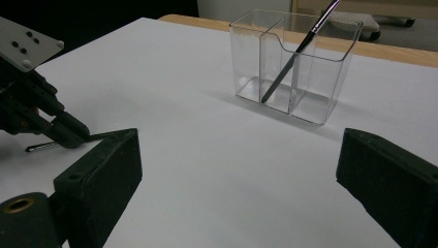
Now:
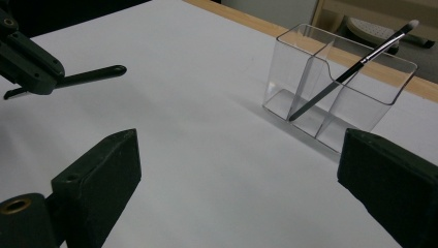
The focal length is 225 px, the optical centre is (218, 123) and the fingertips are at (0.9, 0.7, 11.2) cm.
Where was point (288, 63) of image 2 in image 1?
[245, 46]
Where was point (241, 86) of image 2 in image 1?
[214, 82]
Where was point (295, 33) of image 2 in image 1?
[248, 18]
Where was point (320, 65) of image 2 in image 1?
[273, 40]
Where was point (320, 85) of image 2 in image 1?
[279, 61]
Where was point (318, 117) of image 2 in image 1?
[286, 92]
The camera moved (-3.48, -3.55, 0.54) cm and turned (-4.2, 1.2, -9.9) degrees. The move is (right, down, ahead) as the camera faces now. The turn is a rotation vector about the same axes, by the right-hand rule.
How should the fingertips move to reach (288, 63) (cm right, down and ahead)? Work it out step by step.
Match in image 1: (245, 46)
Lens distortion: small
Without the rotation = (245, 46) rotated by (4.2, -1.2, 9.9) degrees = (256, 33)
Parallax in x = 256 − 288 = -32 px
Pixels from centre = 256 − 218 = 38 px
Depth = (focal length × move right − pixels from centre × move ahead) / parallax = (225 × (-3.48) − 38 × 0.54) / (-32) = (-783 − 20.52) / (-32) = -803.52 / (-32) = 25.1 cm
Right of the camera = (x − centre x) × depth / focal length = (288 − 218) × 25.1 / 225 = 7.8 cm
Down from the camera = (y − centre y) × depth / focal length = (63 − 123) × 25.1 / 225 = -6.7 cm
Offset = (right, down, depth) − fingertips = (7.8, -6.7, 25.1) − (0.9, 0.7, 11.2) = (6.9, -7.4, 13.9) cm
Between the fingers? no
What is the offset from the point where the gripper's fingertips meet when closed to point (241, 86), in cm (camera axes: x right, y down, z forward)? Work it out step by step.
Match in image 1: (214, 82)
Lens distortion: small
Without the rotation = (214, 82) rotated by (4.2, -1.2, 9.9) degrees = (218, 64)
Parallax in x = 218 − 241 = -23 px
Pixels from centre = 218 − 218 = 0 px
Depth = (focal length × move right − pixels from centre × move ahead) / parallax = (225 × (-3.48) − 0 × 0.54) / (-23) = (-783 − 0) / (-23) = -783 / (-23) = 34.0 cm
Right of the camera = (x − centre x) × depth / focal length = (241 − 218) × 34.0 / 225 = 3.5 cm
Down from the camera = (y − centre y) × depth / focal length = (86 − 123) × 34.0 / 225 = -5.6 cm
Offset = (right, down, depth) − fingertips = (3.5, -5.6, 34.0) − (0.9, 0.7, 11.2) = (2.6, -6.3, 22.8) cm
Between the fingers? no
